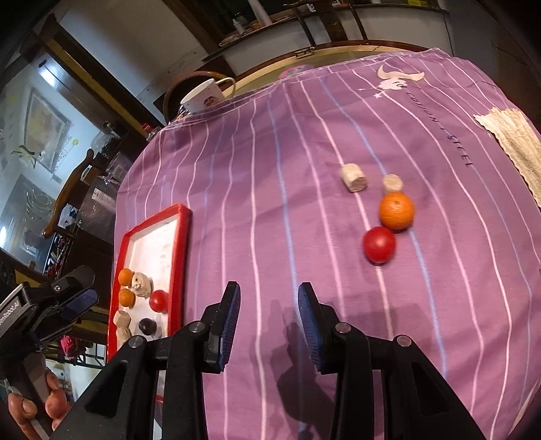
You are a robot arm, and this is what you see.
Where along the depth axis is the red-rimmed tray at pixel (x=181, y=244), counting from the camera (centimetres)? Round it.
about 28 cm
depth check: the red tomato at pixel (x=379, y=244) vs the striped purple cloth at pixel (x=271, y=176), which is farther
the striped purple cloth
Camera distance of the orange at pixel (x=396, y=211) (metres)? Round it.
about 0.16 m
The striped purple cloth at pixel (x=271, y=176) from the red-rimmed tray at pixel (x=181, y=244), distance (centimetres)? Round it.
about 16 cm
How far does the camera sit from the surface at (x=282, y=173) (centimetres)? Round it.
about 27 cm
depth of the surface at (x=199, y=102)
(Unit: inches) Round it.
about 16 in
